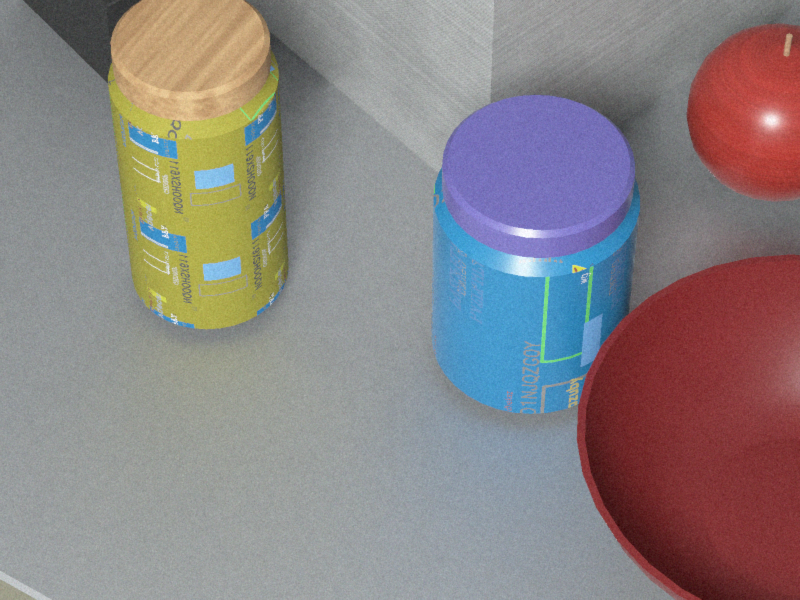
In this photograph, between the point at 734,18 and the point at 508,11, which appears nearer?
the point at 508,11

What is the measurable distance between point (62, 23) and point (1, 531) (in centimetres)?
25.6

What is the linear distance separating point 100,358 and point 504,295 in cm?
17.6

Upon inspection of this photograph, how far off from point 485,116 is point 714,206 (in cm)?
15.5

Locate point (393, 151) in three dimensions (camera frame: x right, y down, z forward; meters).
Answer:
(-0.003, -0.062, 1.107)

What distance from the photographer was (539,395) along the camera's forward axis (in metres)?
1.004

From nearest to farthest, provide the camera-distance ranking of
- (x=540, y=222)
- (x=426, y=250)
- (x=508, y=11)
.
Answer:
(x=540, y=222)
(x=508, y=11)
(x=426, y=250)

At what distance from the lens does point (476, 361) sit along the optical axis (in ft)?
3.276

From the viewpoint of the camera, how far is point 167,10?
96.7 cm

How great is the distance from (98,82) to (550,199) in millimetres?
268

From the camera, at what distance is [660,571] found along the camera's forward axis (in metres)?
0.943

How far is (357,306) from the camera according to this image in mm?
1054

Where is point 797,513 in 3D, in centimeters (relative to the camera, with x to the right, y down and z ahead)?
(14.9, 8.0, 98.6)

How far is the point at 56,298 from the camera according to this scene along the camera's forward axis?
105.7 cm

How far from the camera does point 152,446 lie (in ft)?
3.316

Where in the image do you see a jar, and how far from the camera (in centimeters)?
[531,250], 94.3 centimeters

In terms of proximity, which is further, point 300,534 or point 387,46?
point 387,46

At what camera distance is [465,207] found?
3.101 ft
